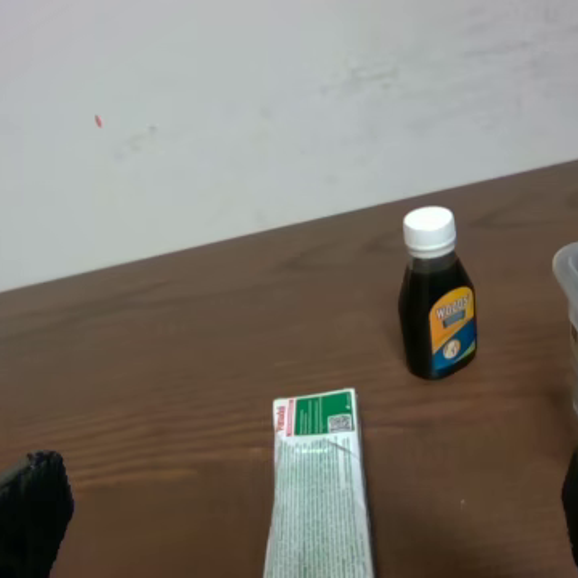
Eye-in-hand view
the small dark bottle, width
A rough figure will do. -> 46 mm
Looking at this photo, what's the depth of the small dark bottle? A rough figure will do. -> 315 mm
